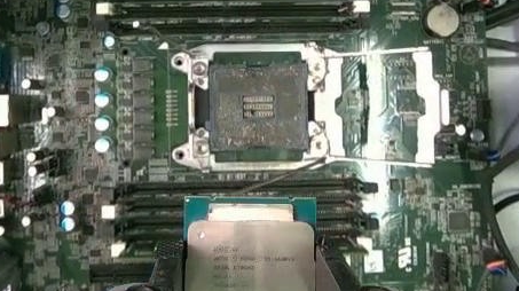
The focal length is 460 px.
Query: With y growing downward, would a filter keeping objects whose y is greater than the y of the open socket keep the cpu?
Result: Yes.
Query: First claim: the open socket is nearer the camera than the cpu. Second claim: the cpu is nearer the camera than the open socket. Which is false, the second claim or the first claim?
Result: The first claim.
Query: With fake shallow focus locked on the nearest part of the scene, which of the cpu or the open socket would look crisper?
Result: The cpu.
